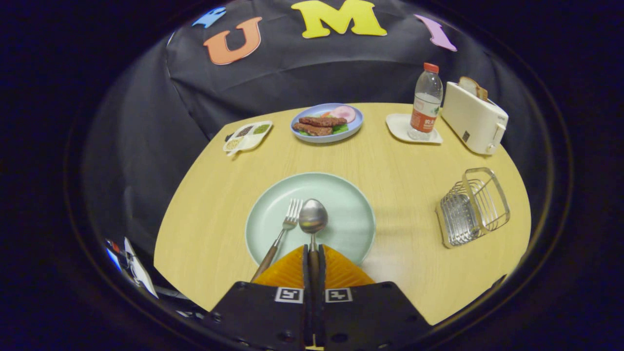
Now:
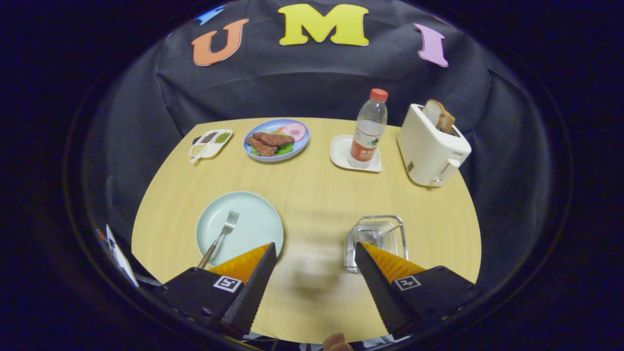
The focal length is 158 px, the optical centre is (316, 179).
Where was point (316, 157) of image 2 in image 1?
[375, 134]
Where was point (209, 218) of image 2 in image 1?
[263, 212]
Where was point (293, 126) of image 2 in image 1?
[340, 109]
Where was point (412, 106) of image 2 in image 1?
[449, 83]
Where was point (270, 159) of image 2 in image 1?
[328, 138]
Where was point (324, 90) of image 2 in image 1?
[358, 77]
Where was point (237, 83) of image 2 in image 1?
[265, 78]
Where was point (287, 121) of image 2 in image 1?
[332, 105]
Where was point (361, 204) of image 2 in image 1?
[437, 174]
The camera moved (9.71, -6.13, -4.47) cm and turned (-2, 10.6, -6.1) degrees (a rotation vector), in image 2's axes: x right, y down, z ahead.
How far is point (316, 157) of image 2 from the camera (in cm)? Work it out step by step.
In image 1: (375, 134)
Lens distortion: too large to triangulate
Depth by eye ≈ 43.2 cm
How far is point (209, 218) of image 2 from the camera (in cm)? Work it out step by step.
In image 1: (263, 212)
Lens distortion: too large to triangulate
Depth by eye ≈ 29.7 cm
